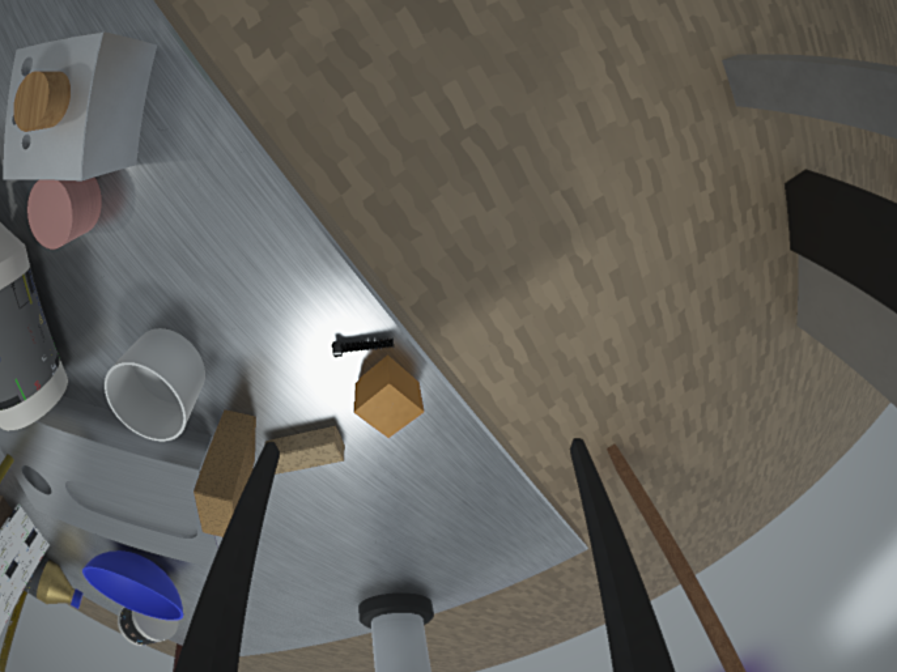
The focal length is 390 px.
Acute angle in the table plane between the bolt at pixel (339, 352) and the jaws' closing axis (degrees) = 1
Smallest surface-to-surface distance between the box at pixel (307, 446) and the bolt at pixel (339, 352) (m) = 0.05
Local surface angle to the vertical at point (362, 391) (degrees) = 0
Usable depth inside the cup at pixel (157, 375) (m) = 0.03
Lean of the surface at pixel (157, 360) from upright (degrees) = 2
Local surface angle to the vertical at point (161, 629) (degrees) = 0
